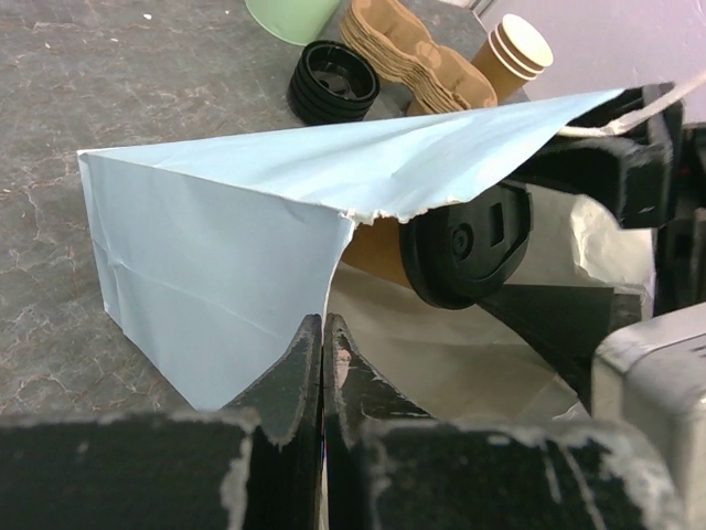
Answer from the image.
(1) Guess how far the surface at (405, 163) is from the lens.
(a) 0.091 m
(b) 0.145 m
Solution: (b)
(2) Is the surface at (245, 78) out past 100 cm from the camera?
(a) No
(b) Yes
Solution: (a)
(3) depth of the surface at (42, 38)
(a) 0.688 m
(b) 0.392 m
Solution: (b)
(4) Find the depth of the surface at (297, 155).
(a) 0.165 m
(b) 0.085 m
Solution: (a)
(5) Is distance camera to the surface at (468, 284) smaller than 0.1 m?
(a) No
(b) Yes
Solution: (a)
